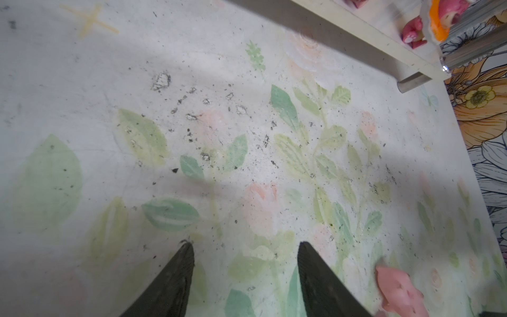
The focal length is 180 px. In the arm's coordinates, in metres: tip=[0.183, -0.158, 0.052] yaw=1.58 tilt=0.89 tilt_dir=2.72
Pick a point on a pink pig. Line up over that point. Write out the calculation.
Pink pig: pixel (404, 297)
Where the gripper would land: (218, 244)
Error right in the image ≈ 0.188 m
Error up in the image ≈ -0.054 m
Image right, in the arm's axes = (cos(yaw), sin(yaw)) = (cos(1.58), sin(1.58)) = (-0.009, 1.000)
Image up, in the arm's axes = (-sin(yaw), cos(yaw)) = (-1.000, -0.009)
Move = error right · image right + error up · image up = 0.188 · (-0.009, 1.000) + (-0.054) · (-1.000, -0.009) = (0.052, 0.188) m
New position = tip + move = (0.183, -0.158) + (0.052, 0.188) = (0.235, 0.030) m
Length of the move = √(0.052² + 0.188²) = 0.195 m
Lined up before moving (within 0.02 m)? 0.195 ≥ 0.02, so no
